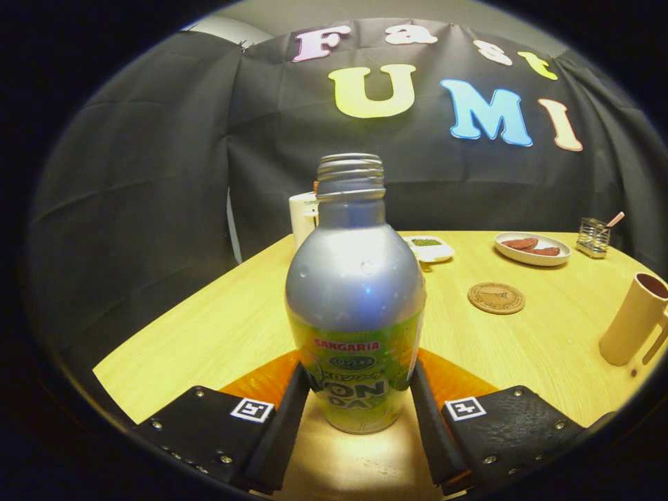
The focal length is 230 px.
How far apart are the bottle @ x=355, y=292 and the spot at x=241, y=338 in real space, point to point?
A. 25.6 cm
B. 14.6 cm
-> A
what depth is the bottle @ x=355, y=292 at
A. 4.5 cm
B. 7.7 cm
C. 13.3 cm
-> B
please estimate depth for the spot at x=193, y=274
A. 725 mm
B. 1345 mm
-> A
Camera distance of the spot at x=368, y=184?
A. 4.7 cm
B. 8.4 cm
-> B
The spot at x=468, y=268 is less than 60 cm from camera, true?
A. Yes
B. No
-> A
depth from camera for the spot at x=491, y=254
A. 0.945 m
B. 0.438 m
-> B
